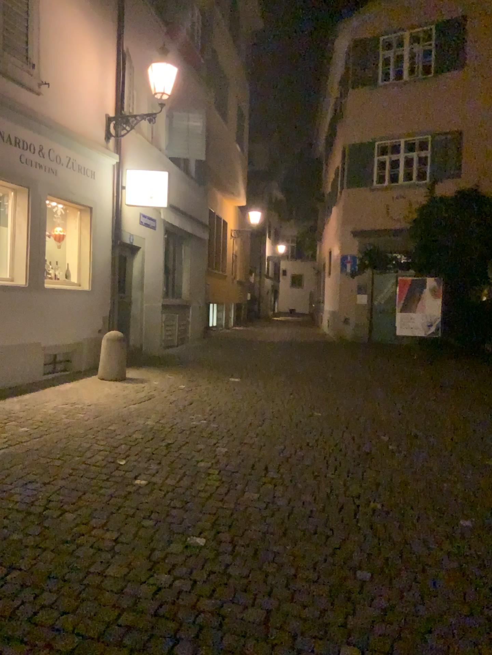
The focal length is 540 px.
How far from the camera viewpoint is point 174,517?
11.3 ft

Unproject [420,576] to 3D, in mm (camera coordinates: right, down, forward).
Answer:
(958, 1397, 2951)

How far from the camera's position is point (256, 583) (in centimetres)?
274

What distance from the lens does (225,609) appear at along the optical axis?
99.0 inches

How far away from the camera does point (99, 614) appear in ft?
7.93

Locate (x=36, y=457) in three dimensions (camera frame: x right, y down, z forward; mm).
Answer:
(-1637, 1079, 4227)

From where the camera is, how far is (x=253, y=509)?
12.0ft

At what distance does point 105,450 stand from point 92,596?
2.06m

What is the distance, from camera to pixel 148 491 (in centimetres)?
380

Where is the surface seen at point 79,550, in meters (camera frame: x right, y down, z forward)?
(-0.90, 1.25, 2.94)

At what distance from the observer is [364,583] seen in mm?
2824

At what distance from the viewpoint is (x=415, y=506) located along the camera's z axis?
154 inches

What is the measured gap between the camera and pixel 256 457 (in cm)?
468

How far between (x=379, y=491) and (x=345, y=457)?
0.74 m
